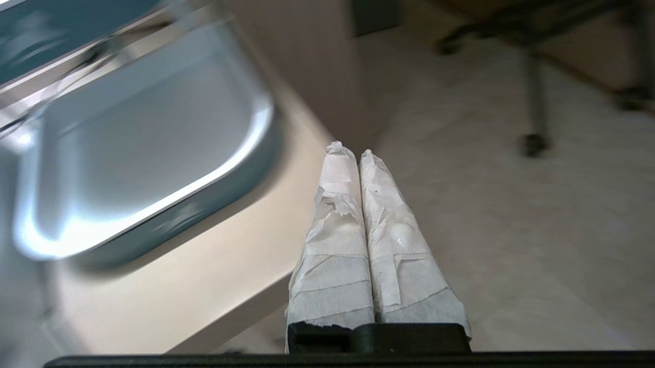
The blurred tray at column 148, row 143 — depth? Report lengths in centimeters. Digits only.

51.7

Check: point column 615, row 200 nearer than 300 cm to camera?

yes

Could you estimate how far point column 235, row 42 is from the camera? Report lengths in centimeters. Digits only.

57.6

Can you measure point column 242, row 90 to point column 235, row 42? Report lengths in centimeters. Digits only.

13.1

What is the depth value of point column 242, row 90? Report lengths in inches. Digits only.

19.9

